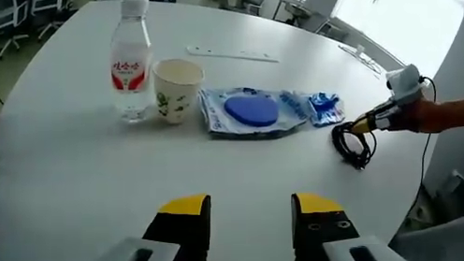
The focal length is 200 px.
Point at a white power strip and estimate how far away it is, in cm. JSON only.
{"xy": [195, 50], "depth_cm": 49.1}
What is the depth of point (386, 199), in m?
0.29
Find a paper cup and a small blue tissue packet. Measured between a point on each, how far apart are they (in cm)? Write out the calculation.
Paper cup: pixel (178, 77), depth ≈ 28.2 cm
Small blue tissue packet: pixel (326, 106), depth ≈ 44.1 cm
Offset across the image ≈ 28.8 cm
Depth offset = 44.1 − 28.2 = 15.9 cm
Distance = √(offset across the image² + depth offset²) = √(28.8² + 15.9²) = 32.9 cm
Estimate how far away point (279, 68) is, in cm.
57.9
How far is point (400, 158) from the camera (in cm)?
43.1
